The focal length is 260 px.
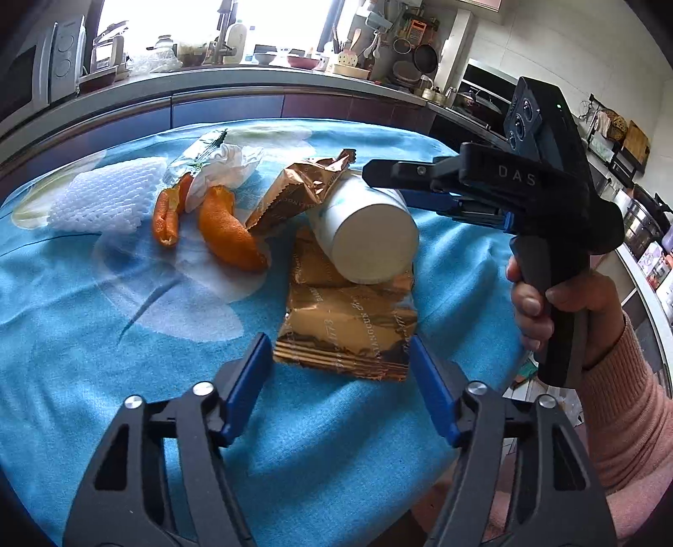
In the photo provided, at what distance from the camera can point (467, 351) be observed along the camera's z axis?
0.475 ft

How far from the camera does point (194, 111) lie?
1.464 ft

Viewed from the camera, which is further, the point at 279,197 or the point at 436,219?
the point at 436,219

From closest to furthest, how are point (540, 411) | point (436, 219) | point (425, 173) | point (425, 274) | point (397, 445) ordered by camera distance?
point (540, 411), point (397, 445), point (425, 173), point (425, 274), point (436, 219)

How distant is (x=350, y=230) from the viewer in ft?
0.431

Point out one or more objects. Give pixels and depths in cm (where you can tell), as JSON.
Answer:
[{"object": "blue tablecloth", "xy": [126, 379]}, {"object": "cup", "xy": [370, 236], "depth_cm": 13.5}, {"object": "pink sleeve", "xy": [624, 414]}, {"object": "crumpled gold wrapper", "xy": [303, 185], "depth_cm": 13.9}, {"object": "tissue", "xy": [223, 168], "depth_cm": 17.2}, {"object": "flat gold wrapper", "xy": [349, 328], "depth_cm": 11.9}]

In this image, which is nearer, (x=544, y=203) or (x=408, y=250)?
(x=544, y=203)

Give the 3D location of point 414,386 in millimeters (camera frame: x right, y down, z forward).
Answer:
(38, 59, 120)

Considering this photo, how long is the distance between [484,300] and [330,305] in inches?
5.21

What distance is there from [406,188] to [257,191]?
135mm

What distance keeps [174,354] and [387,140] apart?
0.451 metres

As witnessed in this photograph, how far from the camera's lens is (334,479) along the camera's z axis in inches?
3.19

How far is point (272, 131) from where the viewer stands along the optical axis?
309mm

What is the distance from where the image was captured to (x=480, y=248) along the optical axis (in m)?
0.240

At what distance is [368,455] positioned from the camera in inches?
3.61

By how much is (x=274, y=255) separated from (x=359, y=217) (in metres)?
0.065

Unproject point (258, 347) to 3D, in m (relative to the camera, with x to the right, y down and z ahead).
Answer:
(-0.034, 0.031, 0.100)

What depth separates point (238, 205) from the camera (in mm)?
192
